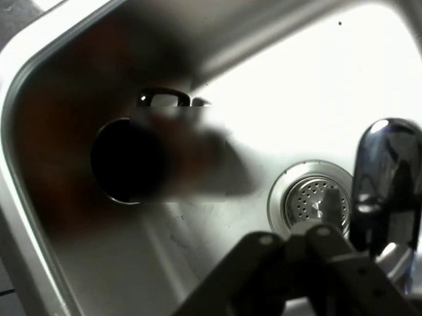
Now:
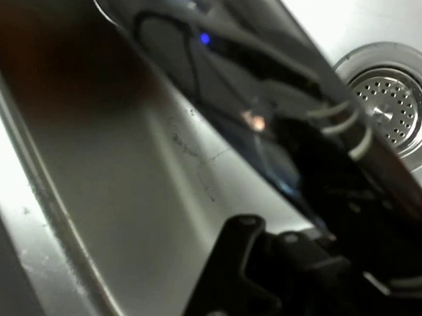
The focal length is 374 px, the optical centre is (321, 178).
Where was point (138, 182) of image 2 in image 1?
[139, 277]
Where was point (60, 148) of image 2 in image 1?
[82, 274]
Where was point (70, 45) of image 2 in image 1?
[94, 194]
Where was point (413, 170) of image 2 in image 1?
hidden
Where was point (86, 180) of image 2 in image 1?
[98, 289]
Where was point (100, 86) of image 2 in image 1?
[116, 214]
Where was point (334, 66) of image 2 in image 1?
[278, 175]
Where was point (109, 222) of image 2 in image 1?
[113, 314]
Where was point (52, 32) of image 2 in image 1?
[82, 191]
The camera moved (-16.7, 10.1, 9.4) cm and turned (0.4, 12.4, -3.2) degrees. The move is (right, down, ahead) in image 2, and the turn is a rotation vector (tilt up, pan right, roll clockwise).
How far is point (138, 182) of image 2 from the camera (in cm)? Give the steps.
Same point in image 1: (139, 277)
Lens distortion: small
With the camera's turn undone = (139, 277) rotated by (-0.4, -12.4, 3.2) degrees = (18, 280)
Parallax in x = 18 − 138 = -120 px
Pixels from centre = 18 − 321 = -303 px
Depth = (focal length × move right − pixels from centre × move ahead) / parallax = (374 × (-16.7) − (-303) × 9.4) / (-120) = (-6245.8 − (-2848.2)) / (-120) = -3397.6 / (-120) = 28.3 cm
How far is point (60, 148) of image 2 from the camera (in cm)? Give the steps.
Same point in image 1: (82, 274)
Lens distortion: small
With the camera's turn undone = (82, 274) rotated by (-0.4, -12.4, 3.2) degrees = (-60, 277)
Parallax in y = 277 − 148 = 129 px
Pixels from centre = 277 − 178 = 99 px
Depth = (focal length × move down − pixels from centre × move ahead) / parallax = (374 × 10.1 − 99 × 9.4) / 129 = (3777.4 − 930.6) / 129 = 2846.8 / 129 = 22.1 cm
